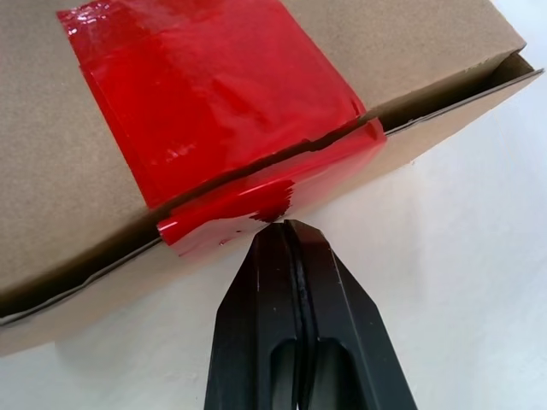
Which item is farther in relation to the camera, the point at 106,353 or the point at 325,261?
the point at 106,353

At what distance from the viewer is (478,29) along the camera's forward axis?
0.277ft

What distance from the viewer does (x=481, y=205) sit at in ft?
0.429

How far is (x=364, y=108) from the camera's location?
69mm

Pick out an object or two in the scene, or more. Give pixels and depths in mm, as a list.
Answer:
- red tape [224, 112]: 66 mm

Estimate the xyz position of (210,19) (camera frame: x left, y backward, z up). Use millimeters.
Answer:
(12, -75, 41)

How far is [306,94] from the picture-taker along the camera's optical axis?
0.070m

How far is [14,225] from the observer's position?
0.063m

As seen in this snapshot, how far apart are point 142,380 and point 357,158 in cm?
8.9

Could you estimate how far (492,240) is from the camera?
0.127m

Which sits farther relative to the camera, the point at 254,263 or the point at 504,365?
the point at 504,365

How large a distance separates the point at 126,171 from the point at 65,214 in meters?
0.014

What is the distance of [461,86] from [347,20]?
0.109 ft

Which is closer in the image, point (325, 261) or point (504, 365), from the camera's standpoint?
point (325, 261)

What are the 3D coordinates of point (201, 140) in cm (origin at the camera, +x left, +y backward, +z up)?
(1.2, -6.4, 1.2)

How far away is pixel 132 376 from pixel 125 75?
0.278 feet

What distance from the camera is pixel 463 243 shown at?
0.127 meters

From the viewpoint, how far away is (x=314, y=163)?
66mm
